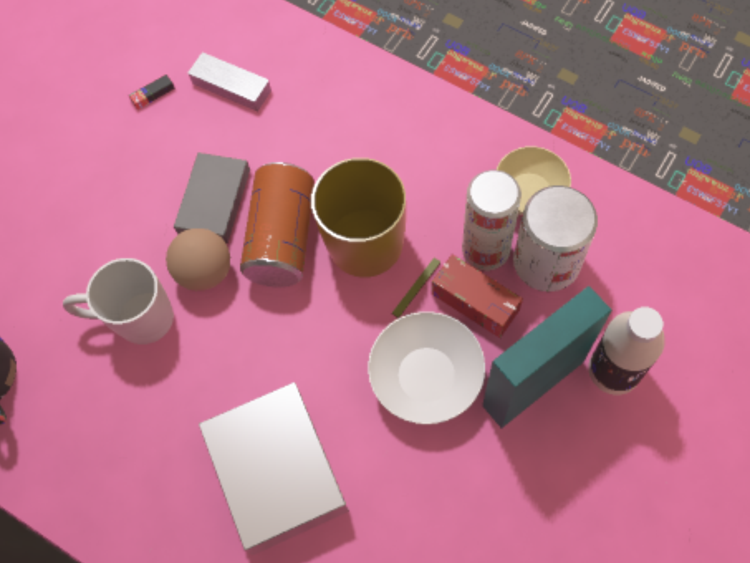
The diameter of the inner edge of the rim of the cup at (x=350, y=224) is 9.1 centimeters.
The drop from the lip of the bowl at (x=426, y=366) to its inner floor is 2.9 centimeters.
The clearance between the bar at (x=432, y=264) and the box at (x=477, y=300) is 1.3 centimeters.
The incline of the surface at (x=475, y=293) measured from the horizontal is 0 degrees.
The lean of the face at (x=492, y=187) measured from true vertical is 90 degrees.
